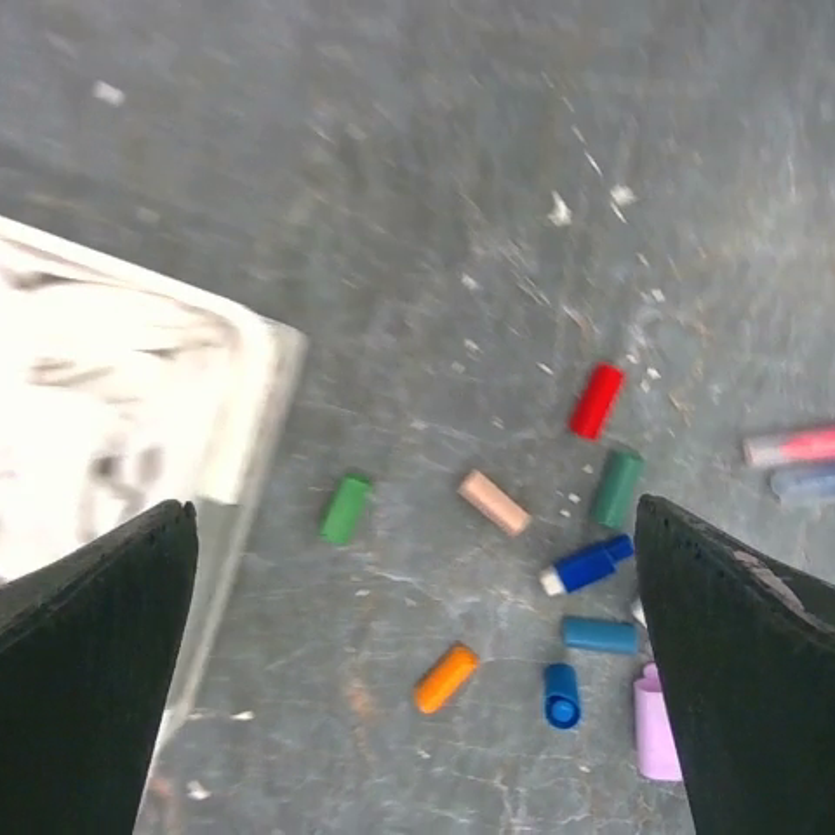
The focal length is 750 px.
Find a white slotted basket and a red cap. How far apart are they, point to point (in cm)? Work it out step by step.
White slotted basket: at (261, 390), depth: about 24.4 cm
Red cap: at (595, 397), depth: about 30.4 cm
Gap in the image plane: about 12.2 cm
Depth gap = 30.4 - 24.4 = 6.0 cm
Total distance = sqrt(gap in the image plane^2 + depth gap^2) = sqrt(12.2^2 + 6.0^2) = 13.6 cm
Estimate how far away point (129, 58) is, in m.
0.323
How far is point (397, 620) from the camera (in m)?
0.334
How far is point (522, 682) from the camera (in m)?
0.329
